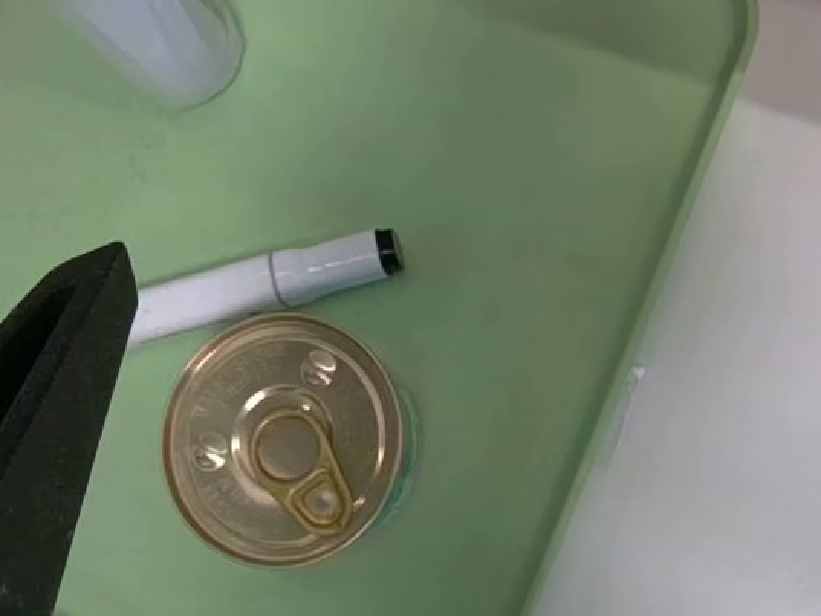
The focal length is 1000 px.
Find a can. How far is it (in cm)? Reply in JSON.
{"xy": [283, 414], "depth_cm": 26.2}
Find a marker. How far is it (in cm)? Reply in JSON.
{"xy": [283, 277], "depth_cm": 29.0}
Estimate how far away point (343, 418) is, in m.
0.259
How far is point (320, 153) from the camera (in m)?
0.313
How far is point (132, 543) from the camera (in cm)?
29.9
